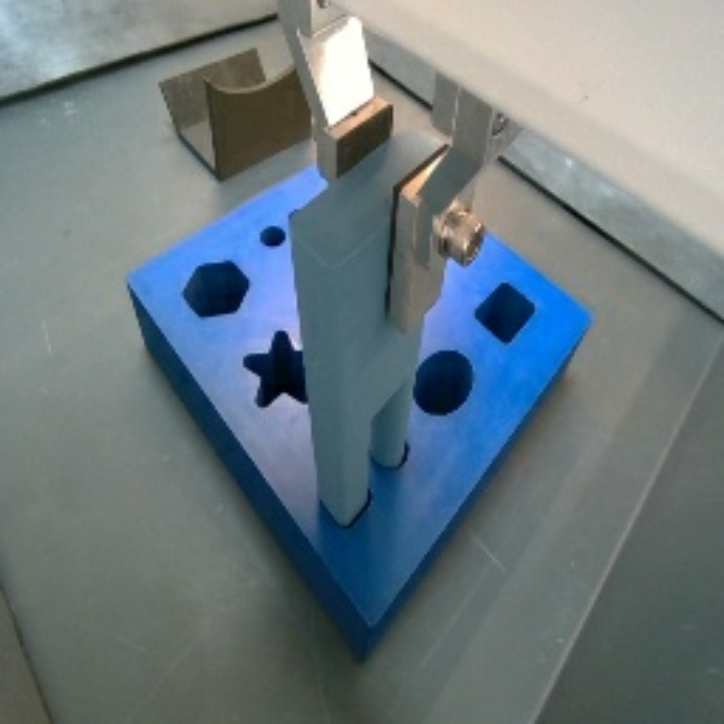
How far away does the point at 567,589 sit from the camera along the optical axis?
262 mm

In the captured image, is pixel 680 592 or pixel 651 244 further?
pixel 651 244

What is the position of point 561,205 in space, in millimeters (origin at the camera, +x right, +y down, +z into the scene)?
(219, -127, 465)

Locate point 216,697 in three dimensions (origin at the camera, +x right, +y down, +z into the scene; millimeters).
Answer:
(-69, 125, 221)

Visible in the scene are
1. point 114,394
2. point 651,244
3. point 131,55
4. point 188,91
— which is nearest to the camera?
point 114,394

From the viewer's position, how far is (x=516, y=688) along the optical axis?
23.3cm

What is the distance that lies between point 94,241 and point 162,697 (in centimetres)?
29.0

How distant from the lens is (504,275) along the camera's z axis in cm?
33.7

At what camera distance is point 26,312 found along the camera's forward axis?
1.097 feet

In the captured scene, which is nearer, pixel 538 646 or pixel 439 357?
pixel 538 646

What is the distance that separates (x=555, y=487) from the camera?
29.5 cm

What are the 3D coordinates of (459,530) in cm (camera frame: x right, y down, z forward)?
(6.6, 7.7, 27.5)

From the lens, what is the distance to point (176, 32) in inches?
22.29

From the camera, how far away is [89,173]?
42.7 cm

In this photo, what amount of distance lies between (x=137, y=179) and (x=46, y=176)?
0.273 ft

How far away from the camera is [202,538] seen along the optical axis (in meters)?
0.260

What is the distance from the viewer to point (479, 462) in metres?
0.252

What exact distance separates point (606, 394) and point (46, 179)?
51.5cm

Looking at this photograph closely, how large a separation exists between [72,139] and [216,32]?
0.243m

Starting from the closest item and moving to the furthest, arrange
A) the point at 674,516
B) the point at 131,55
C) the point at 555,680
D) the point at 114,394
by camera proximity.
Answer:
1. the point at 555,680
2. the point at 674,516
3. the point at 114,394
4. the point at 131,55

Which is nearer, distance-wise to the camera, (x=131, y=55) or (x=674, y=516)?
(x=674, y=516)

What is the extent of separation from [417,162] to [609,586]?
0.233 m

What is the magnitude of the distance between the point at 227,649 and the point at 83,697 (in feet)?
0.228
